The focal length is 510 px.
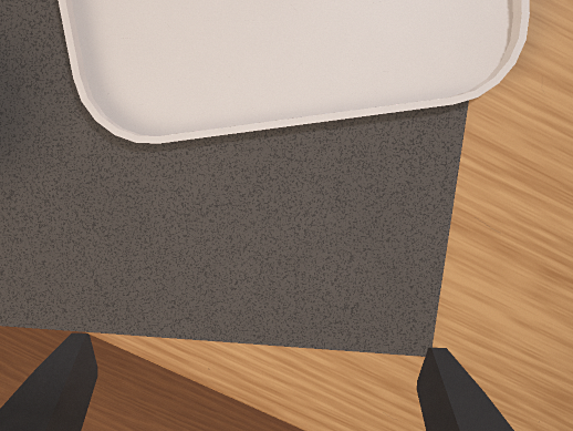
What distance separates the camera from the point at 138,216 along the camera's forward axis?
38.9 centimetres

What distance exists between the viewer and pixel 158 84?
0.368m

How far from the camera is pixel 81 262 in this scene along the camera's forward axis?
1.292 ft

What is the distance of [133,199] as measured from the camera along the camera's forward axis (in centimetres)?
38.6

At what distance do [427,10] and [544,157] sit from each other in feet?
0.456

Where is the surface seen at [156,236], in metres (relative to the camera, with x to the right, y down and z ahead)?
(-0.101, 0.016, 0.393)

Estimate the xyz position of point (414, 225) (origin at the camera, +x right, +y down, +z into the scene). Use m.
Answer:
(0.097, 0.008, 0.399)

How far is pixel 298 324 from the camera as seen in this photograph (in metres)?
0.411

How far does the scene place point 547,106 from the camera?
388 mm

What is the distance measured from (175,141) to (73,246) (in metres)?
0.120

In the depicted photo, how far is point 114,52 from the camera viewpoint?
36.3cm

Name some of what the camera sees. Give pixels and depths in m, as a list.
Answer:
- tray (284, 21): 0.364 m

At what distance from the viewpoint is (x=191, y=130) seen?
0.375 m
